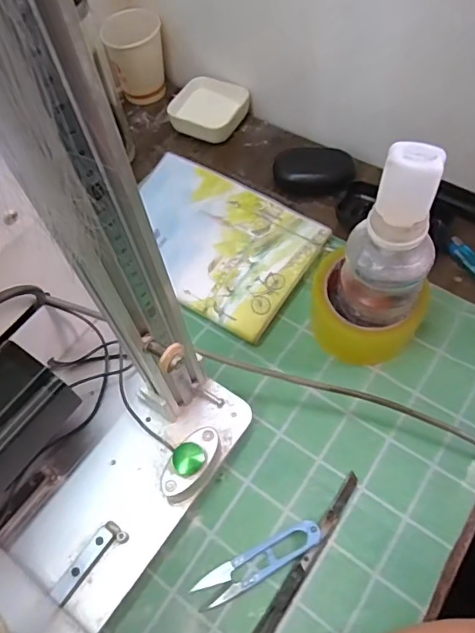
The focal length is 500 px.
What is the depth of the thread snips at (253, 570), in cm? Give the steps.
Opposite edges: (192, 592), (312, 521)
True size ≈ 10.3 cm
Apparent size = √((312 − 192)² + (592 − 521)²) = 139 px
Distance from the camera = focal length × true size / apparent size = 500 × 10.3 / 139 = 37.1 cm
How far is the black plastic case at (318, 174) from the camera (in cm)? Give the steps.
Opposite edges: (272, 171), (355, 171)
True size ≈ 9.0 cm
Apparent size = 355 − 272 = 83 px
Distance from the camera = focal length × true size / apparent size = 500 × 9.0 / 83 = 54.2 cm
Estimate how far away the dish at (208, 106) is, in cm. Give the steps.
Opposite edges: (172, 99), (242, 121)
True size ≈ 8.8 cm
Apparent size = √((242 − 172)² + (121 − 99)²) = 73 px
Distance from the camera = focal length × true size / apparent size = 500 × 8.8 / 73 = 60.3 cm
